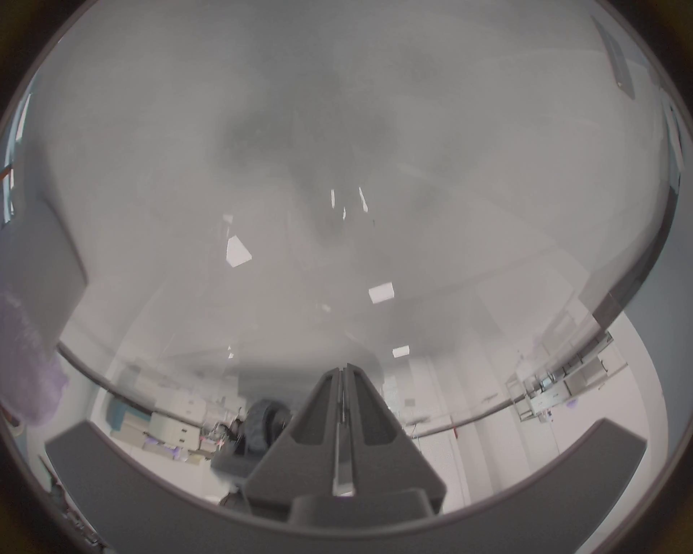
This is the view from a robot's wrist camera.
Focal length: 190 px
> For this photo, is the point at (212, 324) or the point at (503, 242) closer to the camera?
The point at (503, 242), it seems.
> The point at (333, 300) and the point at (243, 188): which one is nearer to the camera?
The point at (243, 188) is closer.
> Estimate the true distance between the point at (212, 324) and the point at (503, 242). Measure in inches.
The distance is about 11.9 inches.
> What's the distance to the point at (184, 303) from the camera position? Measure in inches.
It's 6.3 inches away.
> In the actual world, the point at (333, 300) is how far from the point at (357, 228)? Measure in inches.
They're about 2.7 inches apart.
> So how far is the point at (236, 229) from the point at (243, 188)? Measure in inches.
Approximately 1.2 inches.
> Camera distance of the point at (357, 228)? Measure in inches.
Looks like 4.7 inches.
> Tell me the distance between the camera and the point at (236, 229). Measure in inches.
Somewhere near 4.5 inches.
